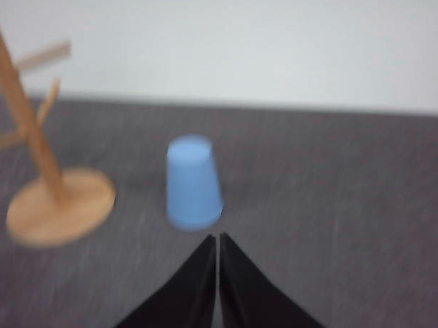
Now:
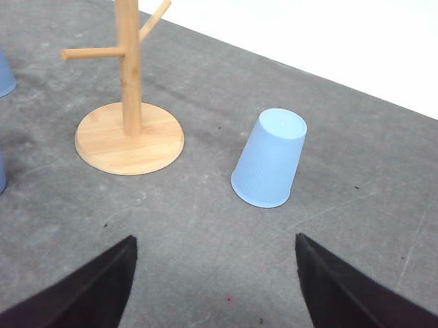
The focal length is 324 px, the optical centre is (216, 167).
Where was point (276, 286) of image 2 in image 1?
hidden
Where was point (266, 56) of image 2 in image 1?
[174, 99]
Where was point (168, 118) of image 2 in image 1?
[94, 177]
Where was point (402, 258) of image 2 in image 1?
[330, 229]
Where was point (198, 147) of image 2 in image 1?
[130, 194]
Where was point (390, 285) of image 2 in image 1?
[325, 254]
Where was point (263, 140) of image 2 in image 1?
[178, 167]
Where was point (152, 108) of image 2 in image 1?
[77, 173]
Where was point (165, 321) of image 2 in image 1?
out of view
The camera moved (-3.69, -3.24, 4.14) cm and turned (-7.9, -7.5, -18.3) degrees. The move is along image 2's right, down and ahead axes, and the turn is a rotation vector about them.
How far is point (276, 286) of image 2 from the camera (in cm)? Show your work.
In image 1: hidden, so can't triangulate
Estimated depth: about 34.8 cm
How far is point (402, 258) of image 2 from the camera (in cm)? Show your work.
In image 1: (330, 229)
Lens distortion: small
Corrected for the turn = (330, 229) rotated by (7.9, 7.5, 18.3) degrees = (357, 226)
Shift in x = 357 - 402 = -45 px
Pixels from centre = 357 - 216 = 141 px
Depth = (focal length * move right - pixels from centre * move ahead) / shift = (324 * (-3.69) - 141 * 4.14) / (-45) = (-1195.56 - 583.74) / (-45) = -1779.3 / (-45) = 39.5 cm
